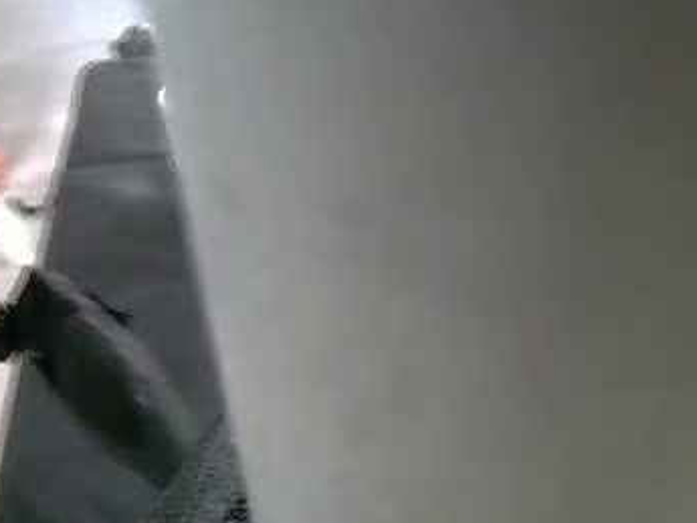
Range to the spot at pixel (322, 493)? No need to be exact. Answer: It's about 2 inches away.
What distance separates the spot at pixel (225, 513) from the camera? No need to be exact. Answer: 3 inches, roughly.
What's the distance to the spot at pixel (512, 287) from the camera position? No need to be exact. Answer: 2 inches from the camera.
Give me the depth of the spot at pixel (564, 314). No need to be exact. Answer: Roughly 2 inches from the viewpoint.
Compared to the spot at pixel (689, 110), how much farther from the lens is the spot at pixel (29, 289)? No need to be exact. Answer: That's about 7 inches.
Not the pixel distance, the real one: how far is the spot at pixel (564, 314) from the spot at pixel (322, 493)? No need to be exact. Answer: roughly 1 inch
